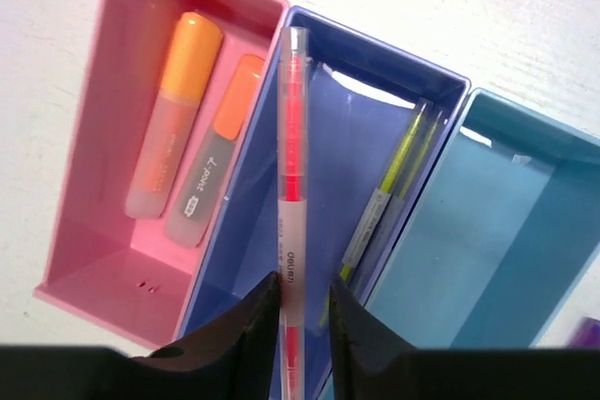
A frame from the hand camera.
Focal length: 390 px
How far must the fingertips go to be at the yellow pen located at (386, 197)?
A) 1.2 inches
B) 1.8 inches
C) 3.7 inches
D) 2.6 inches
C

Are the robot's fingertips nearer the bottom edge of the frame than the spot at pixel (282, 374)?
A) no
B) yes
A

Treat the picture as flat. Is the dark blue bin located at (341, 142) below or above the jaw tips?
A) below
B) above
B

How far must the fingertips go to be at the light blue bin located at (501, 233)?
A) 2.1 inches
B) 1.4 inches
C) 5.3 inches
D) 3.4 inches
C

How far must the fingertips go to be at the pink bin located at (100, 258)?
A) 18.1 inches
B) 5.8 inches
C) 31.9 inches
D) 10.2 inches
B

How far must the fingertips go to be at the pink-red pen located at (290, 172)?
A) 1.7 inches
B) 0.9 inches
A

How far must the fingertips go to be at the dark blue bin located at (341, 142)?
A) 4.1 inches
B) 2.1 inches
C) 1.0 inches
A

